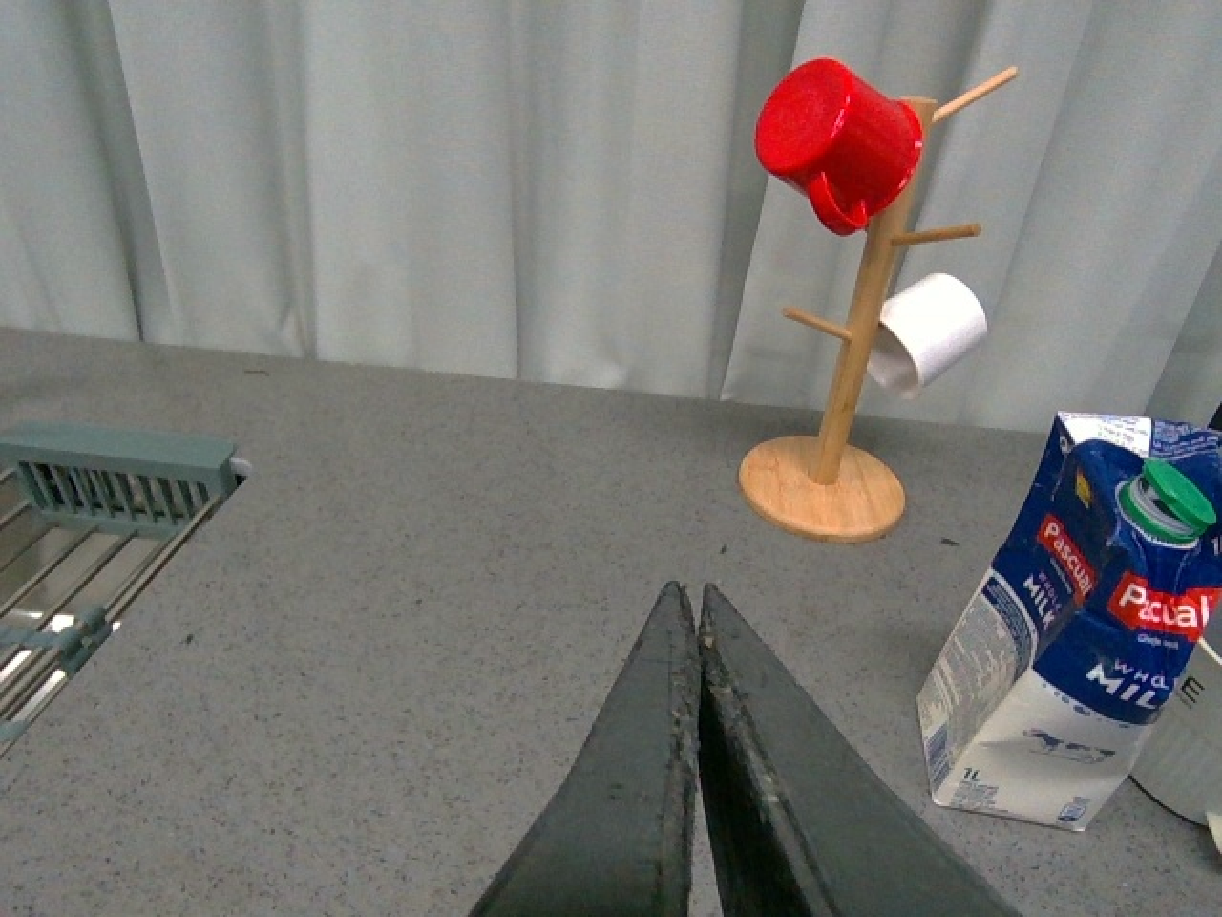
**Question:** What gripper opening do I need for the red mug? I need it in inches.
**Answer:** 2.6

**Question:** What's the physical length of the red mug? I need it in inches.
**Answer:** 3.7

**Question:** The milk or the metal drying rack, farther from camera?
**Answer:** metal drying rack

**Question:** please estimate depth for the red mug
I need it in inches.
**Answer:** 16.0

